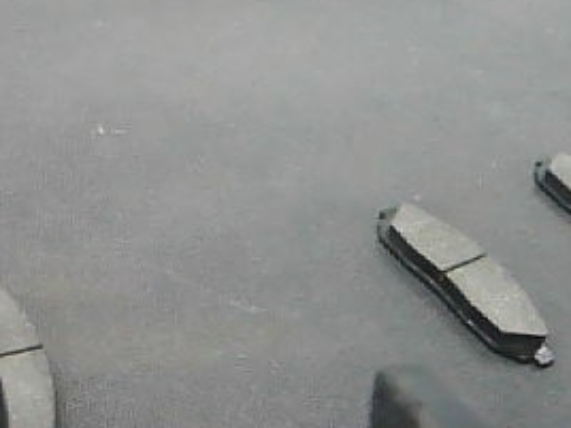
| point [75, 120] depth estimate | 23 inches. |
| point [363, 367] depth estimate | 19 inches. |
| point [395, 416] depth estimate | 5 inches. |
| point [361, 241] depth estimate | 22 inches. |
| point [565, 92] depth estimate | 28 inches. |
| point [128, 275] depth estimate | 19 inches. |
